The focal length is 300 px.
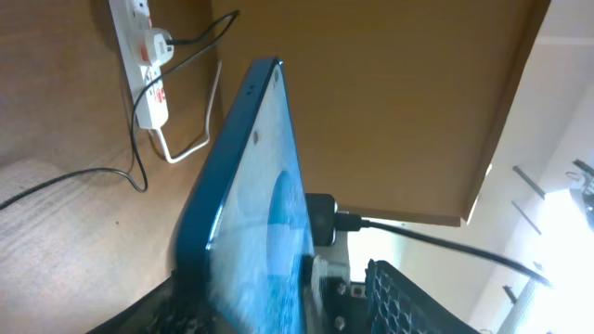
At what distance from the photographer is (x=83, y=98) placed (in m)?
0.366

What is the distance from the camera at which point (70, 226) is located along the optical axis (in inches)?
13.93

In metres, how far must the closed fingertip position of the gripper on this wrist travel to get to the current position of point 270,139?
0.043

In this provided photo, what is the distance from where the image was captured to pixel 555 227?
2241mm

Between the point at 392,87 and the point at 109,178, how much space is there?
673 mm

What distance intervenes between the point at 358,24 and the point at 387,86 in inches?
6.80

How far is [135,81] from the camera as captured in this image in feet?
1.467

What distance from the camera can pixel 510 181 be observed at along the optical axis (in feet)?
8.318

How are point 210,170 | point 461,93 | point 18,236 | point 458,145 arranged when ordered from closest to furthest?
1. point 210,170
2. point 18,236
3. point 461,93
4. point 458,145

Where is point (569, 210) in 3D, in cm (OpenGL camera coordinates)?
(186.5, -29.3, -204.6)

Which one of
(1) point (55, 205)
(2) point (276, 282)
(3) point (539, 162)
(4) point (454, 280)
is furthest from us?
(4) point (454, 280)

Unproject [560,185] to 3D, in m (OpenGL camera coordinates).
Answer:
(2.174, -0.146, -2.470)

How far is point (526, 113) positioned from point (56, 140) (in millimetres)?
2779

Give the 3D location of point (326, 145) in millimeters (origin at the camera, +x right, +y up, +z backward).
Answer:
(84, 66, -895)

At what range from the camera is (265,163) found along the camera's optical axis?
0.092 m

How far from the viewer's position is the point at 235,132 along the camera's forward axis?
77mm

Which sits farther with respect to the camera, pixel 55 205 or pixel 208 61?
pixel 208 61

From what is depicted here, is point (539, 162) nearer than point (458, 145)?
No

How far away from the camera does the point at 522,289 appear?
106.04 inches

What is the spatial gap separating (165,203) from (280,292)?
1.747 feet

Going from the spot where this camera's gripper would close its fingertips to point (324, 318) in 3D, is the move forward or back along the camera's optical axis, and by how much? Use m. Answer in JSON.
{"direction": "forward", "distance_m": 0.073}

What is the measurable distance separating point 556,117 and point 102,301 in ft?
9.533

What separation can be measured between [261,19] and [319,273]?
73.5 centimetres

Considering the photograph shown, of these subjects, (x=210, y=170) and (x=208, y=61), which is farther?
(x=208, y=61)

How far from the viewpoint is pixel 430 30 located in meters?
0.721

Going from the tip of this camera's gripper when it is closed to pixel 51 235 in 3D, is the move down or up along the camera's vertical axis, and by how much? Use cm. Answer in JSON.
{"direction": "down", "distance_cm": 4.1}

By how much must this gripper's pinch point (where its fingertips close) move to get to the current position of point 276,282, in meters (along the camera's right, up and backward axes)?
(-0.007, -0.007, -0.011)
